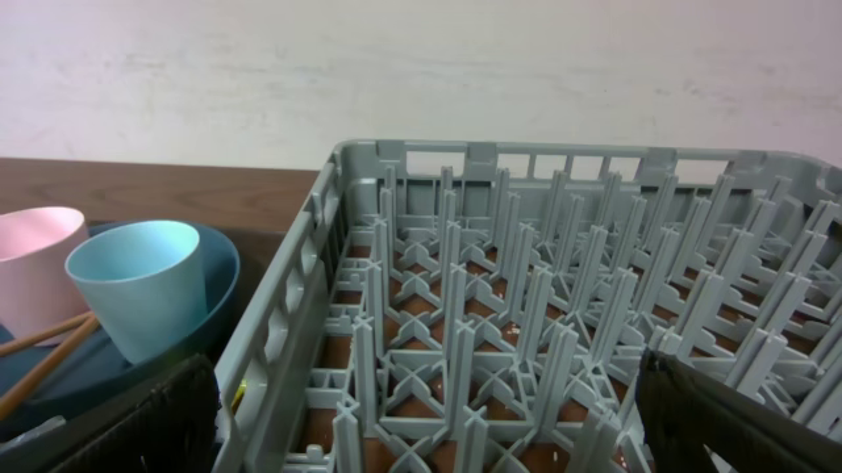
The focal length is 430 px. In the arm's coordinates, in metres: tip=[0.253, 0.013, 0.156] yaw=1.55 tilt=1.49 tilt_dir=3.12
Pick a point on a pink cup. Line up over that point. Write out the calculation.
Pink cup: at (42, 231)
Going straight down, the gripper lands: below the image
Error right in the image ≈ -0.275 m
Error up in the image ≈ 0.203 m
Image right, in the arm's axes = (cos(yaw), sin(yaw)) = (cos(1.55), sin(1.55)) = (0.021, 1.000)
Image up, in the arm's axes = (-sin(yaw), cos(yaw)) = (-1.000, 0.021)
Move = error right · image right + error up · image up = -0.275 · (0.021, 1.000) + 0.203 · (-1.000, 0.021) = (-0.209, -0.271) m
New position = tip + move = (0.253, 0.013) + (-0.209, -0.271) = (0.044, -0.258) m
Distance to move = √((-0.209)² + (-0.271)²) = 0.342 m
Lined up to begin with (within 0.02 m)? 0.342 ≥ 0.02, so no
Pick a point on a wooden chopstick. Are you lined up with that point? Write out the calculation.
Wooden chopstick: at (21, 389)
Going straight down, the gripper lands: below the image
Error right in the image ≈ -0.216 m
Error up in the image ≈ 0.094 m
Image right, in the arm's axes = (cos(yaw), sin(yaw)) = (cos(1.55), sin(1.55)) = (0.021, 1.000)
Image up, in the arm's axes = (-sin(yaw), cos(yaw)) = (-1.000, 0.021)
Move = error right · image right + error up · image up = -0.216 · (0.021, 1.000) + 0.094 · (-1.000, 0.021) = (-0.099, -0.214) m
New position = tip + move = (0.253, 0.013) + (-0.099, -0.214) = (0.154, -0.201) m
Distance to move = √((-0.099)² + (-0.214)²) = 0.236 m
Lined up (within 0.02 m)? 0.236 ≥ 0.02, so no
